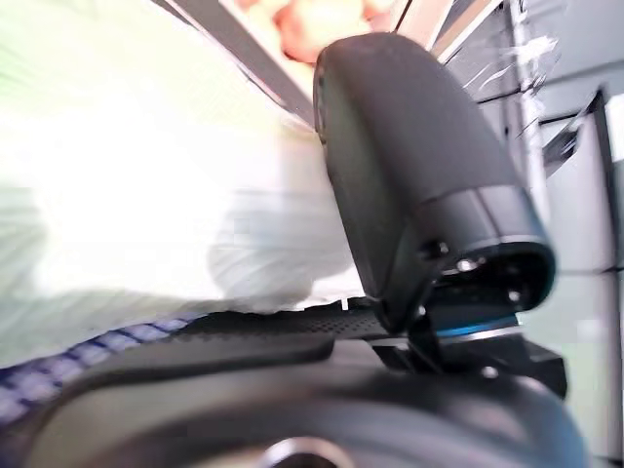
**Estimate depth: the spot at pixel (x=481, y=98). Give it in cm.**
129.4 cm

